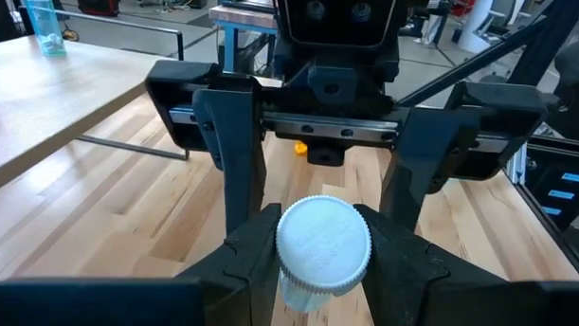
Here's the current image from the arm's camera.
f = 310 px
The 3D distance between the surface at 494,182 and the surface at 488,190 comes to 3.2cm.
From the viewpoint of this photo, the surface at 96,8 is 395.9cm away.
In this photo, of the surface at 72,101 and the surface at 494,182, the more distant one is the surface at 494,182.
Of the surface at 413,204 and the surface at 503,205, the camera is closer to the surface at 413,204.
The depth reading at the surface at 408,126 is 14.3cm.
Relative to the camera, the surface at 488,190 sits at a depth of 48.1cm.
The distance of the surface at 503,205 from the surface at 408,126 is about 41.6cm.
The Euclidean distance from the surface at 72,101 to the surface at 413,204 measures 28.2cm.
